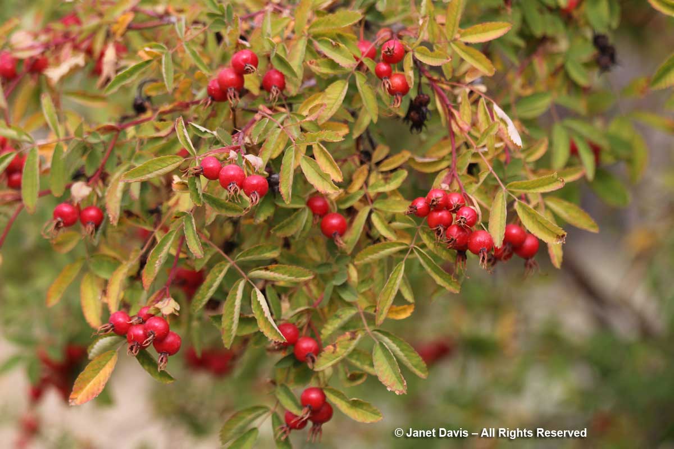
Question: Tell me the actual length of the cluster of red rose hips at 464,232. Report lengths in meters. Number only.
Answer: 0.052

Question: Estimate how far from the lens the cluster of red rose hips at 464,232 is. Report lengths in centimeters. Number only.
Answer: 34.8

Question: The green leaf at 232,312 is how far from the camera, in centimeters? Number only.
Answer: 36.4

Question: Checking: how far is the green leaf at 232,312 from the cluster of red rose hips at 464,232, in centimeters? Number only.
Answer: 9.6

